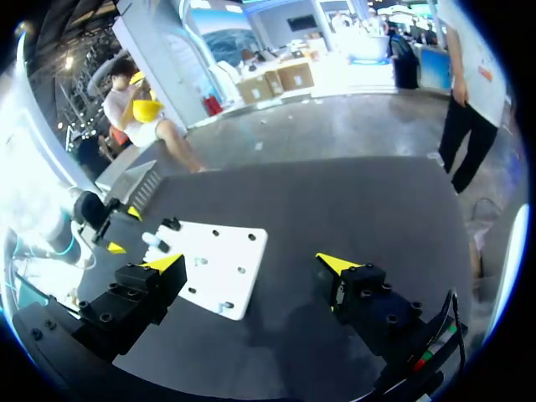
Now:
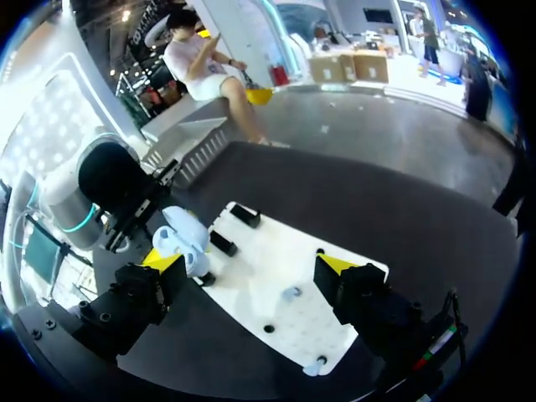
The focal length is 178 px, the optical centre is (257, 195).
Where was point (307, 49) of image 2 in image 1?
[235, 74]
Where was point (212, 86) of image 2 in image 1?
[148, 131]
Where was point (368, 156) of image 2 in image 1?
[301, 159]
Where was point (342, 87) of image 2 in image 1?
[272, 102]
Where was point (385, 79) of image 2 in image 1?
[311, 83]
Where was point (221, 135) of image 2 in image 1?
[154, 174]
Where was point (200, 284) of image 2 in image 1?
hidden
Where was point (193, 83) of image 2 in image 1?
[132, 131]
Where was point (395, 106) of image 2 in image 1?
[324, 105]
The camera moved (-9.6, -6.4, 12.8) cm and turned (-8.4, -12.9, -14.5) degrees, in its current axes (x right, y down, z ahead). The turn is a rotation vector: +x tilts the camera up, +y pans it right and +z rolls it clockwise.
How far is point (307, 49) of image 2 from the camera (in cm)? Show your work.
In image 1: (235, 74)
Lens distortion: too large to triangulate
Depth ~ 224.5 cm
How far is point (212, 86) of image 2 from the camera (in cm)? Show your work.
In image 1: (148, 131)
Lens distortion: too large to triangulate
Depth ~ 96.4 cm
